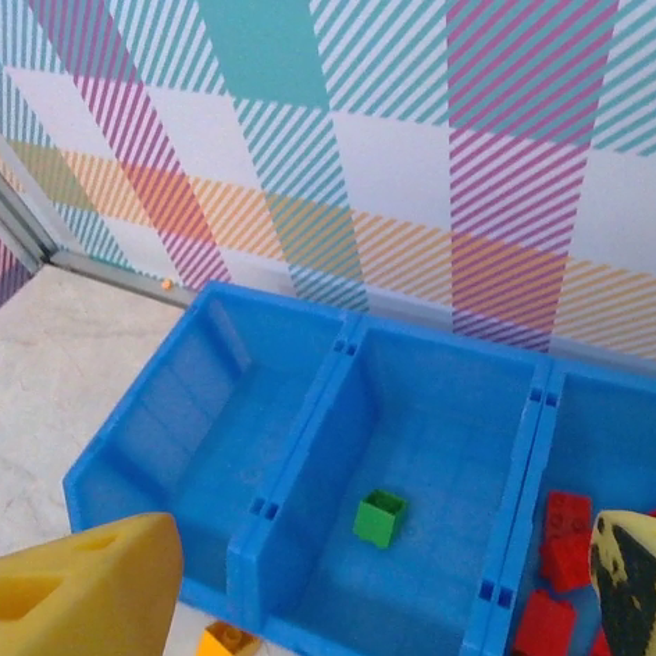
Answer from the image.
Which of these two is further from the camera: the green lego at x=380, y=510, the red lego at x=544, y=633? Answer: the green lego
How far back from the lens is the red studded plastic brick at x=566, y=555? Answer: 37.5 centimetres
How much is the width of the green lego at x=380, y=510? Answer: 3.4 centimetres
